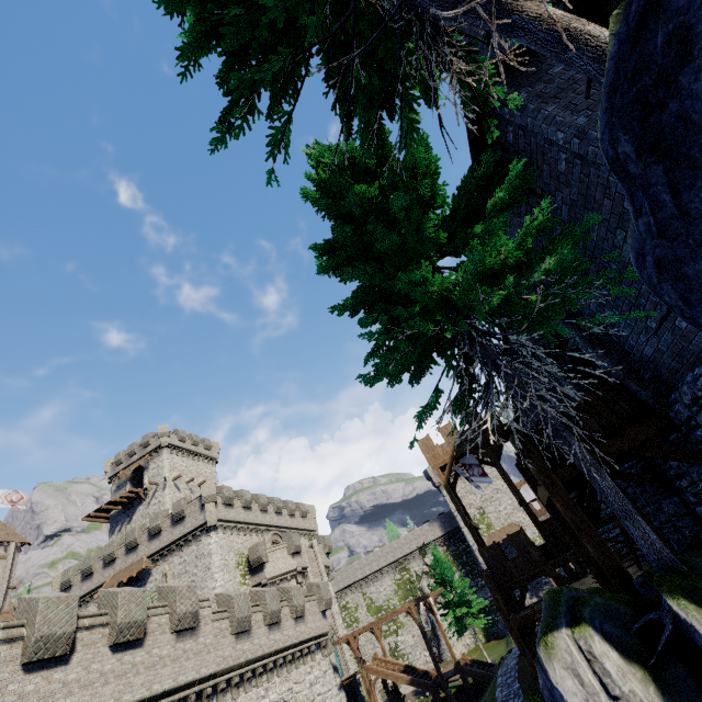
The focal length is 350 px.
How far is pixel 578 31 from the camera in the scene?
2.65 metres

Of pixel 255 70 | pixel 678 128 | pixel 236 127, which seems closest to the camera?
pixel 678 128

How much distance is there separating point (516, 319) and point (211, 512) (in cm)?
3520

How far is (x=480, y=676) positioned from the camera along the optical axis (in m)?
27.0

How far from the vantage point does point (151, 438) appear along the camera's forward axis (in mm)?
49500

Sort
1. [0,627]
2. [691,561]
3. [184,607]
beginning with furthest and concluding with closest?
[184,607] → [0,627] → [691,561]

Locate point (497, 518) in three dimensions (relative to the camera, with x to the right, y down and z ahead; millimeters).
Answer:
(21433, 24483, 51375)

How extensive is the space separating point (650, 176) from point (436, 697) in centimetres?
3817

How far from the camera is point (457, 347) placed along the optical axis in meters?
7.52

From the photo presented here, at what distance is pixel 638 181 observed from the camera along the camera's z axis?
196 centimetres

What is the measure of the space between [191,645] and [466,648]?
47.9m

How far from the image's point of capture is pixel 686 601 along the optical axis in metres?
4.12

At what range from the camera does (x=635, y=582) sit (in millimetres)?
6043

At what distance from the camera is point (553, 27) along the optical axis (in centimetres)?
279

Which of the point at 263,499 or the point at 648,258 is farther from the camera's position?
the point at 263,499

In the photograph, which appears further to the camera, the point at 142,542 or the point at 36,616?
the point at 142,542

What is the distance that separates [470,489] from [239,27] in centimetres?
5973

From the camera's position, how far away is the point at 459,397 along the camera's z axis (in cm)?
746

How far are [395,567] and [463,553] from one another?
11.2 m

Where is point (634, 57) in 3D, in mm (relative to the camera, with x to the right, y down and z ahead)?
(1416, -1465, 1753)

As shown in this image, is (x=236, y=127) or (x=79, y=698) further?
(x=79, y=698)

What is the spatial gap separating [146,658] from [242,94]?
807 inches

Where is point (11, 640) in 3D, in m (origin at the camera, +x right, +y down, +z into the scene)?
(-11.23, 9.56, 11.61)
